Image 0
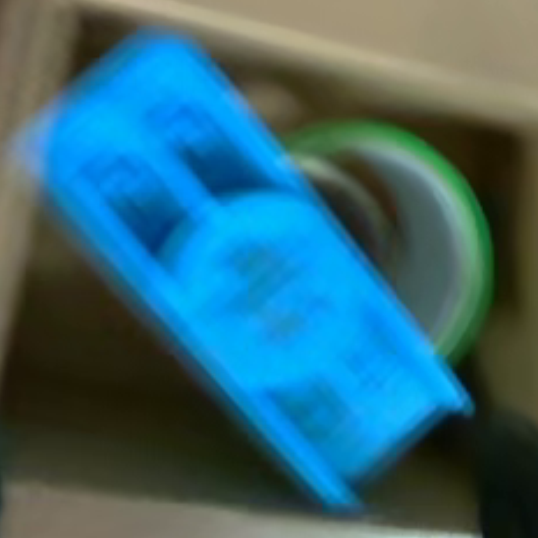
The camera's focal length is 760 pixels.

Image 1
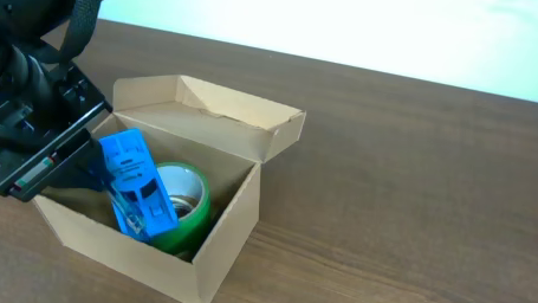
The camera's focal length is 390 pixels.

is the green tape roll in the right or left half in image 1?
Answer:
left
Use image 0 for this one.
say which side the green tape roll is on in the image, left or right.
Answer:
right
